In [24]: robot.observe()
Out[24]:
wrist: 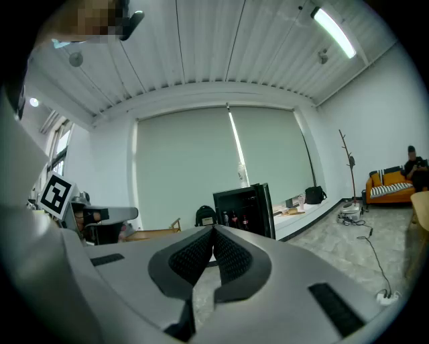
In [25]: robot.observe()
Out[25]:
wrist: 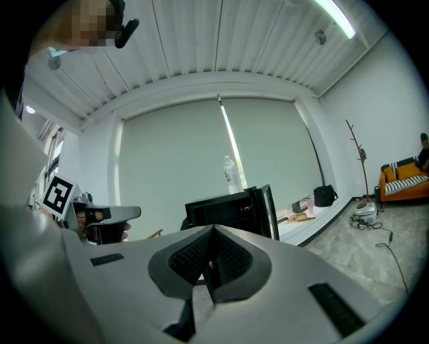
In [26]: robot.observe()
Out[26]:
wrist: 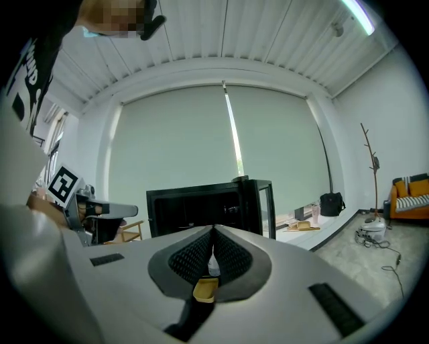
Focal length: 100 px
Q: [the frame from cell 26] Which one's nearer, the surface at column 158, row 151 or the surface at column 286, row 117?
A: surface at column 158, row 151
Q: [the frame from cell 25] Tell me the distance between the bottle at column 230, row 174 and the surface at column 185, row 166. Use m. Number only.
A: 0.86
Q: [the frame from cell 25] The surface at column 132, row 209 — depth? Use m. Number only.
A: 0.17
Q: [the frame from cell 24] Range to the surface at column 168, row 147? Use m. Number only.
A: 1.55
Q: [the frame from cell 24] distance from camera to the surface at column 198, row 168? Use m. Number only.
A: 1.54
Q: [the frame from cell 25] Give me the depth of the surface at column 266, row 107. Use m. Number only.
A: 1.64
